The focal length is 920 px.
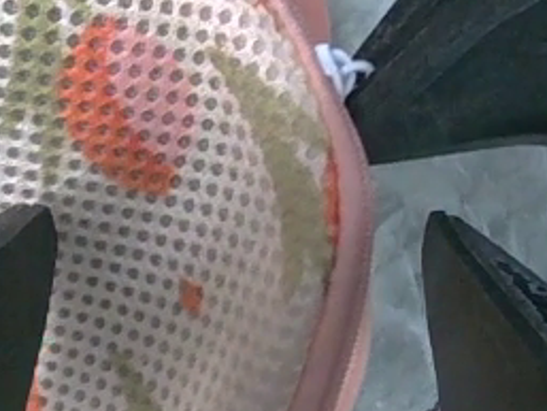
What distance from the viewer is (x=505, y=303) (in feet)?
0.336

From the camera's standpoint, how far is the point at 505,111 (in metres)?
0.146

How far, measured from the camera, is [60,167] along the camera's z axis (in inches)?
5.67

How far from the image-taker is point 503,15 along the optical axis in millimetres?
124

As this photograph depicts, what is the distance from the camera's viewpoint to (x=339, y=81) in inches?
5.87

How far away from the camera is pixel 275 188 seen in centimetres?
14.1

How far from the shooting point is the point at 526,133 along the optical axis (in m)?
0.147

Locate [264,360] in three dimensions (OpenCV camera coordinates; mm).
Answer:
(-1, 24, 148)

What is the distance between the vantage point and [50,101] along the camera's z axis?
0.458 feet

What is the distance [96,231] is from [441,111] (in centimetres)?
5.8

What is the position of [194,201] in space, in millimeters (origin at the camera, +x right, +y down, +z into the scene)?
(-12, -1, 144)

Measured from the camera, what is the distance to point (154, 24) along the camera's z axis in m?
0.138

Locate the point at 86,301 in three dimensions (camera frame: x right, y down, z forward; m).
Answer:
(-0.031, 0.015, 0.154)
